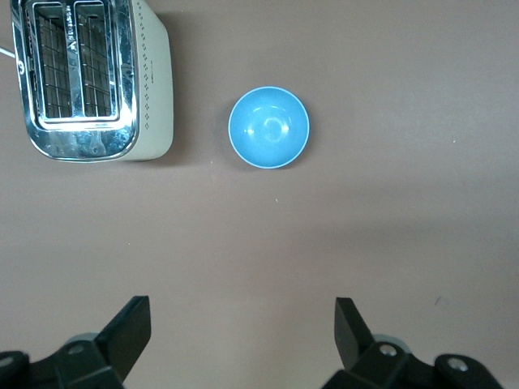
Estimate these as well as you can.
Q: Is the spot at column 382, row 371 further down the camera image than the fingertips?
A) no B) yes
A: B)
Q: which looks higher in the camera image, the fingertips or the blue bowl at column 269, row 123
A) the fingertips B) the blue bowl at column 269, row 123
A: B)
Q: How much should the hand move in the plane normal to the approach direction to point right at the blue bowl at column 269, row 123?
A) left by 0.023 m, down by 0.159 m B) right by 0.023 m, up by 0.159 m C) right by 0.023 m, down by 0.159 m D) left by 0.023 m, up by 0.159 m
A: B)
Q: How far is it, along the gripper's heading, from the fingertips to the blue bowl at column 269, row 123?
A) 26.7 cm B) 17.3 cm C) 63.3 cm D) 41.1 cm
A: D)
